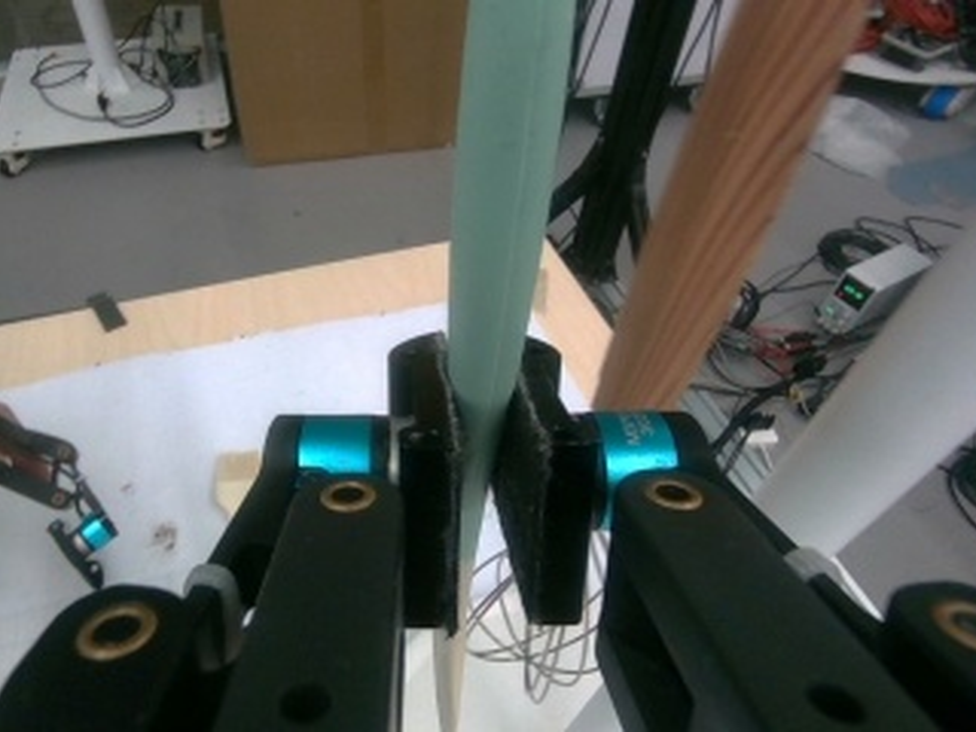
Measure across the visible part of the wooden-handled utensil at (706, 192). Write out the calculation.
Actual size: about 1.7 cm
Edges: (671, 176), (771, 222)
Size in the image = sqrt((771 - 671)^2 + (222 - 176)^2) = 110 px
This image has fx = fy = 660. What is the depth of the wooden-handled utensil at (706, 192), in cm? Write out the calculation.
Depth = focal length * actual size / size in the image = 660 * 1.7 / 110 = 10.2 cm
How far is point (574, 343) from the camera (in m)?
0.604
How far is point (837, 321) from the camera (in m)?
1.471
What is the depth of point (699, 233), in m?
0.109
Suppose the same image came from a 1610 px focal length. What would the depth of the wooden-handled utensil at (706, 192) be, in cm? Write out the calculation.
Depth = focal length * actual size / size in the image = 1610 * 1.7 / 110 = 24.9 cm
